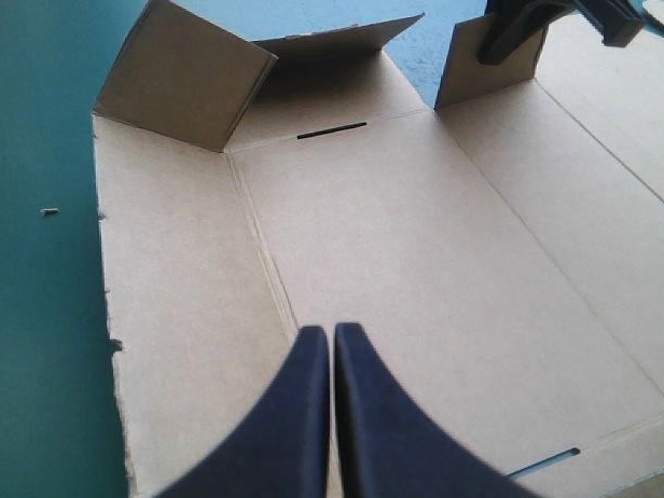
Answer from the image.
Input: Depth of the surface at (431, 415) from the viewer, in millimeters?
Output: 282 millimeters
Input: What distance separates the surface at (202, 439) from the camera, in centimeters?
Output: 22.6 centimeters
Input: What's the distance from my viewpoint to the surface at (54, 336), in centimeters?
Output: 30.4 centimeters
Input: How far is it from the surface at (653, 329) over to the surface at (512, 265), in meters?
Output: 0.084 meters
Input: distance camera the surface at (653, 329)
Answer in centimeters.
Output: 31.9 centimeters
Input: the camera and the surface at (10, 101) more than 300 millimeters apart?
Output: yes
